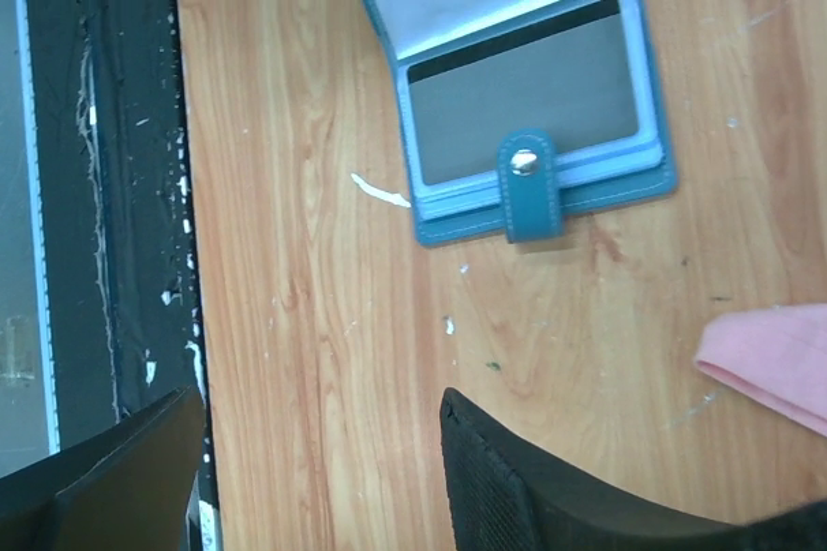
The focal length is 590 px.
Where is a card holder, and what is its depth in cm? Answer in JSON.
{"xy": [534, 126], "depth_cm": 23.3}
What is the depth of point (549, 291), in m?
0.242
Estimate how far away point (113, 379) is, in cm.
34.8
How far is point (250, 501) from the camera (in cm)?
31.0
